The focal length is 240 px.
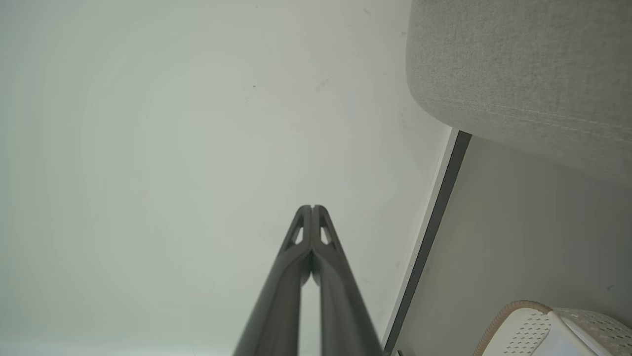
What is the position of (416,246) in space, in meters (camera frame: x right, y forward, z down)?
(0.336, 0.796, 0.165)

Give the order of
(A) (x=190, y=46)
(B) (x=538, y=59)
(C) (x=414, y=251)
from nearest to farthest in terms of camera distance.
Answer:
(B) (x=538, y=59), (A) (x=190, y=46), (C) (x=414, y=251)

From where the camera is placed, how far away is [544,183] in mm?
464

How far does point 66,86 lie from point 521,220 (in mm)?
1096

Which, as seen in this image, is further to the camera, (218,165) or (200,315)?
(200,315)

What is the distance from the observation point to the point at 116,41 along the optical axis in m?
0.517

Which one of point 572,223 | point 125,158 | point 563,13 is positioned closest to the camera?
point 563,13

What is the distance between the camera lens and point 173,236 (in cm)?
73.0

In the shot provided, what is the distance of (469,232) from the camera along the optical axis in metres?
0.664

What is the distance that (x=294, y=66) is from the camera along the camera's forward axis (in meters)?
0.565

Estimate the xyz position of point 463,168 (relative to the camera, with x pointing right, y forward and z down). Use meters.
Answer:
(0.430, 0.691, -0.084)

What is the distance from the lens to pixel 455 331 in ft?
2.253

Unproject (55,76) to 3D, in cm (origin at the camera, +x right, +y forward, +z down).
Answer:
(-62.0, 53.4, -28.7)

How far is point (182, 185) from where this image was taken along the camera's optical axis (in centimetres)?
66.7

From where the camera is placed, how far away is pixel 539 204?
47.3 centimetres

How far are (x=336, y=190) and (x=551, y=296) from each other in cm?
51.6

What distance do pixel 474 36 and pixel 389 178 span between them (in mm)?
503

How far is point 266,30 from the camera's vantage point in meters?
0.532

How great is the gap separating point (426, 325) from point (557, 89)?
0.878 meters

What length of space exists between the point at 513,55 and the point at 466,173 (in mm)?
589

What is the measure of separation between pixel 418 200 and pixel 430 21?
541 mm

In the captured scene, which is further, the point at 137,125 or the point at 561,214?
the point at 137,125

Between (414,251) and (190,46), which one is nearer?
(190,46)
